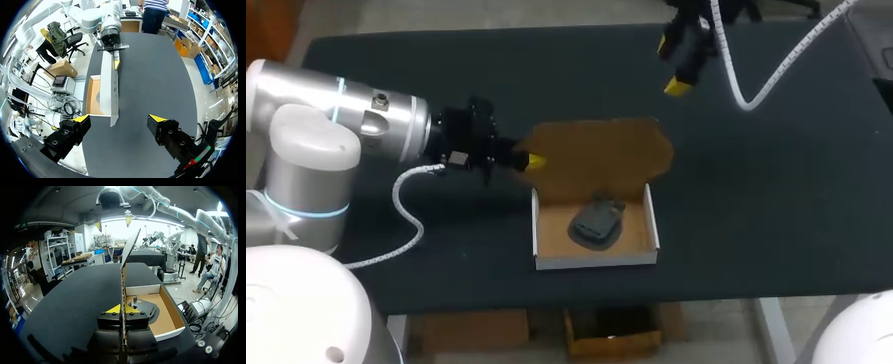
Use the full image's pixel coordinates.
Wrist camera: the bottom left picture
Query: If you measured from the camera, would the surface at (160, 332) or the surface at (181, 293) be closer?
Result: the surface at (160, 332)
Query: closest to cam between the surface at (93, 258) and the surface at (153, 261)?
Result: the surface at (153, 261)
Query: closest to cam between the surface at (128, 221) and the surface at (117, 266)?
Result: the surface at (128, 221)
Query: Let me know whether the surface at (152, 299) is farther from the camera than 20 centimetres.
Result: yes
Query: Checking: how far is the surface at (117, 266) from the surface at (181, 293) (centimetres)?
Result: around 149.7 centimetres
